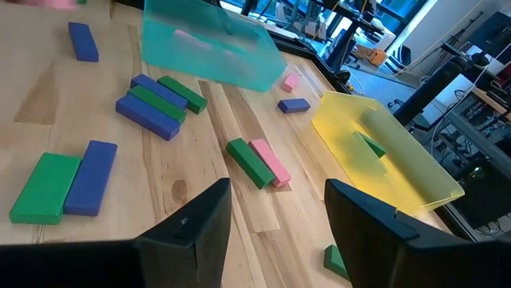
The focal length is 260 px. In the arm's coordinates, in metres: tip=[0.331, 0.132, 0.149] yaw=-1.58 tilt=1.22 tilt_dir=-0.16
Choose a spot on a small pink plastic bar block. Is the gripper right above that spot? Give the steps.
Small pink plastic bar block: at (258, 144)
Where the gripper would land: below the picture
Error right in the picture ≈ 0.051 m
Error up in the picture ≈ 0.205 m
Picture right, in the arm's axes = (cos(yaw), sin(yaw)) = (cos(-1.58), sin(-1.58)) = (-0.009, -1.000)
Picture up, in the arm's axes = (-sin(yaw), cos(yaw)) = (1.000, -0.009)
Move = error right * picture right + error up * picture up = 0.051 * (-0.009, -1.000) + 0.205 * (1.000, -0.009) = (0.205, -0.053) m
New position = tip + move = (0.331, 0.132) + (0.205, -0.053) = (0.536, 0.079) m
Distance to move = sqrt(0.205^2 + (-0.053)^2) = 0.212 m
Lined up (within 0.02 m)? 0.212 >= 0.02, so no
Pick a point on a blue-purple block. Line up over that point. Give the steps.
Blue-purple block: at (140, 80)
Where the gripper would land: below the picture
Error right in the picture ≈ -0.125 m
Error up in the picture ≈ 0.249 m
Picture right, in the arm's axes = (cos(yaw), sin(yaw)) = (cos(-1.58), sin(-1.58)) = (-0.009, -1.000)
Picture up, in the arm's axes = (-sin(yaw), cos(yaw)) = (1.000, -0.009)
Move = error right * picture right + error up * picture up = -0.125 * (-0.009, -1.000) + 0.249 * (1.000, -0.009) = (0.250, 0.123) m
New position = tip + move = (0.331, 0.132) + (0.250, 0.123) = (0.581, 0.255) m
Distance to move = sqrt(0.250^2 + 0.123^2) = 0.279 m
Lined up before the move (within 0.02 m)? 0.279 >= 0.02, so no
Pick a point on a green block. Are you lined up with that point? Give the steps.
Green block: at (37, 206)
Where the gripper would land: below the picture
Error right in the picture ≈ -0.133 m
Error up in the picture ≈ 0.044 m
Picture right, in the arm's axes = (cos(yaw), sin(yaw)) = (cos(-1.58), sin(-1.58)) = (-0.009, -1.000)
Picture up, in the arm's axes = (-sin(yaw), cos(yaw)) = (1.000, -0.009)
Move = error right * picture right + error up * picture up = -0.133 * (-0.009, -1.000) + 0.044 * (1.000, -0.009) = (0.045, 0.133) m
New position = tip + move = (0.331, 0.132) + (0.045, 0.133) = (0.376, 0.265) m
Distance to move = sqrt(0.045^2 + 0.133^2) = 0.140 m
Lined up (within 0.02 m)? 0.140 >= 0.02, so no
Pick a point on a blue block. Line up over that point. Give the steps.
Blue block: at (84, 199)
Where the gripper would land: below the picture
Error right in the picture ≈ -0.108 m
Error up in the picture ≈ 0.059 m
Picture right, in the arm's axes = (cos(yaw), sin(yaw)) = (cos(-1.58), sin(-1.58)) = (-0.009, -1.000)
Picture up, in the arm's axes = (-sin(yaw), cos(yaw)) = (1.000, -0.009)
Move = error right * picture right + error up * picture up = -0.108 * (-0.009, -1.000) + 0.059 * (1.000, -0.009) = (0.060, 0.107) m
New position = tip + move = (0.331, 0.132) + (0.060, 0.107) = (0.391, 0.239) m
Distance to move = sqrt(0.060^2 + 0.107^2) = 0.123 m
Lined up before the move (within 0.02 m)? 0.123 >= 0.02, so no
